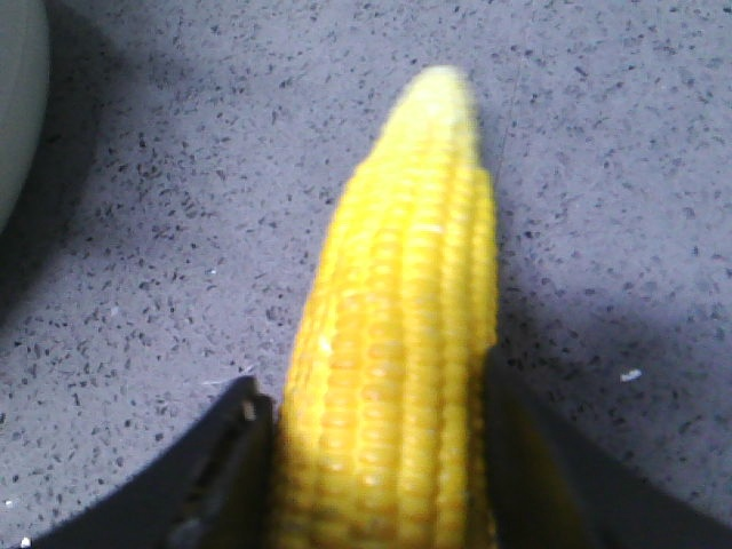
As far as I can tell, the surface at (116, 436) is 6 inches from the camera.
A straight line from the surface at (434, 231) to the surface at (116, 436) would be 4 inches long.
Comparing the surface at (581, 345) with the surface at (344, 121), the nearer to the camera is the surface at (581, 345).
The camera's distance to the surface at (357, 339) comes out to 4 inches.
The range from the camera to the surface at (246, 62) is 8 inches.
